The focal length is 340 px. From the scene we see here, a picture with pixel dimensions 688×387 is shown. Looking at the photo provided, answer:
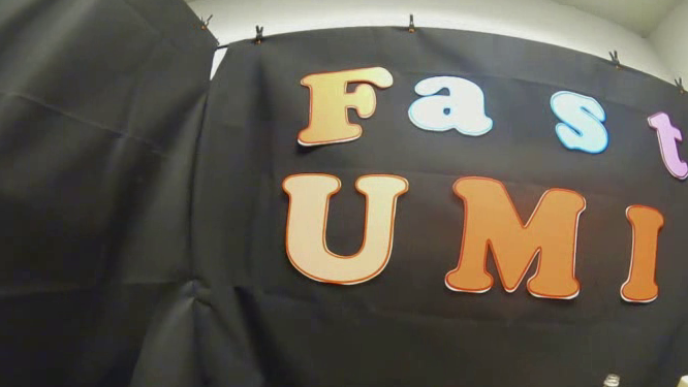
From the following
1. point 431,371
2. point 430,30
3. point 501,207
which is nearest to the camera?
point 431,371

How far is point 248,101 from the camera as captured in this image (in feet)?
3.355

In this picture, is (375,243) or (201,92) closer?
(375,243)

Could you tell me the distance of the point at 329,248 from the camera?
81.9 cm

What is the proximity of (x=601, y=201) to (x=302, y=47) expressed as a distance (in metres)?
1.092

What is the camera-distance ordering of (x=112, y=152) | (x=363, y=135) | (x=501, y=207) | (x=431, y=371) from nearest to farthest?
(x=112, y=152), (x=431, y=371), (x=501, y=207), (x=363, y=135)

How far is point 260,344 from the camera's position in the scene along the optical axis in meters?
0.781

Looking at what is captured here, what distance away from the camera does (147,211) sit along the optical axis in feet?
2.300

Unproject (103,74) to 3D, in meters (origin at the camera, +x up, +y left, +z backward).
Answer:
(0.350, 0.529, -0.564)

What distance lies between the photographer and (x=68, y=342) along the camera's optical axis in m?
0.404

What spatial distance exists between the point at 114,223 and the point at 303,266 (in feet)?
1.579

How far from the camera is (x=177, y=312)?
0.727 metres

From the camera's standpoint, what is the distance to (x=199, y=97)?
3.164ft

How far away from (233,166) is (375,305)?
602mm

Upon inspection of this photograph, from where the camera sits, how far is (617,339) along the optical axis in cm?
59.3

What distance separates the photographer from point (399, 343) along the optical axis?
0.710 meters

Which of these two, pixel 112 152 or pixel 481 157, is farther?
pixel 481 157

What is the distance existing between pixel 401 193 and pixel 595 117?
703mm

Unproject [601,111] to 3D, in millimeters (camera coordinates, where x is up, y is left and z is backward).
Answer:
(358, -802, -793)

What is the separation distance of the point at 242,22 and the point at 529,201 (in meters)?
1.291

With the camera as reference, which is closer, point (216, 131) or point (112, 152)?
point (112, 152)

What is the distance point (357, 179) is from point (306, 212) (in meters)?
0.167

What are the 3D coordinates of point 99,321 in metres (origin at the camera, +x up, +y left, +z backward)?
(-0.263, 0.510, -0.496)
